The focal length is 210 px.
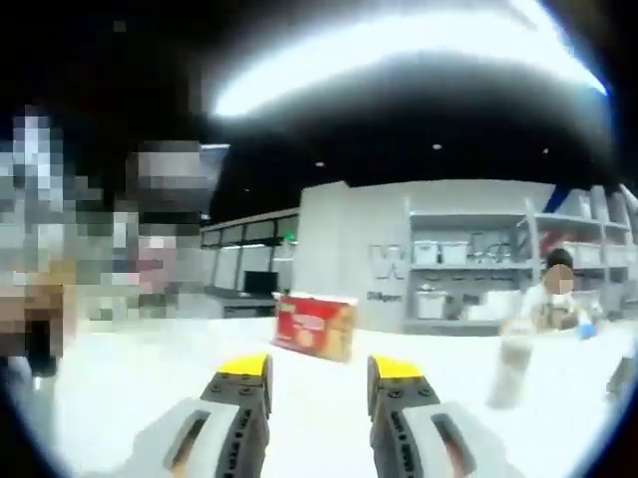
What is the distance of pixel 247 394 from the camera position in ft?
0.226

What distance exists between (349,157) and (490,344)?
8.322ft

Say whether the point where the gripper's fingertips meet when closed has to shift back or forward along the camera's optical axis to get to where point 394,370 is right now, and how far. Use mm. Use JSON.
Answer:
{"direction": "back", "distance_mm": 40}

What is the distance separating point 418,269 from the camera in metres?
1.979

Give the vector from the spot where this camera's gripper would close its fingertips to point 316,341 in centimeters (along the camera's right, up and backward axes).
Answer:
(-2.2, -17.6, -43.4)

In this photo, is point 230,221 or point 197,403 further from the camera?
point 230,221

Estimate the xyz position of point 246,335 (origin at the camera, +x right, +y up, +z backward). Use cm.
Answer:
(-27.4, -28.5, -71.8)

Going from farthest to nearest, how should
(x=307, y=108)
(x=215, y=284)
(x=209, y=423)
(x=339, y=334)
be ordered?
(x=215, y=284) > (x=307, y=108) > (x=339, y=334) > (x=209, y=423)

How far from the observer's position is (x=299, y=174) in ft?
9.697

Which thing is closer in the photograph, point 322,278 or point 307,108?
point 307,108

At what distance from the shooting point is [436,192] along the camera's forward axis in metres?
2.489

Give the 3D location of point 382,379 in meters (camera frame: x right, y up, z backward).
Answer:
(0.028, -0.055, -0.082)

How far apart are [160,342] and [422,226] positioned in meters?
2.584

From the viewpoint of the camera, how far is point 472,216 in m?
1.810

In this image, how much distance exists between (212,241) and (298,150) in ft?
12.857

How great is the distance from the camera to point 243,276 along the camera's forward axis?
4357 millimetres

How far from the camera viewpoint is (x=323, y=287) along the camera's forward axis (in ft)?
9.242

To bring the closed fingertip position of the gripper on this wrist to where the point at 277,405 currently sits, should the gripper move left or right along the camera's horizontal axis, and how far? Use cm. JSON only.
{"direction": "left", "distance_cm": 7.9}

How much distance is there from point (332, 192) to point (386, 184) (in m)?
0.811

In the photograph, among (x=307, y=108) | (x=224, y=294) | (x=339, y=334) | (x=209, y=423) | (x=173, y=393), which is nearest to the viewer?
(x=209, y=423)

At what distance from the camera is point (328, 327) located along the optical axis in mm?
552

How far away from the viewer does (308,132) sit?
2114 millimetres

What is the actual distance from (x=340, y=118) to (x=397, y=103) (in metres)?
0.623

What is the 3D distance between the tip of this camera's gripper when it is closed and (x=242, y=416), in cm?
8.3

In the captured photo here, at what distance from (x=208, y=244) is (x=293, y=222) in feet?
9.227

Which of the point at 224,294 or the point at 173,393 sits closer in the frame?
the point at 173,393

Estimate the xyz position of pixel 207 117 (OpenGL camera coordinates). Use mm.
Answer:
(-1280, 1616, -1748)
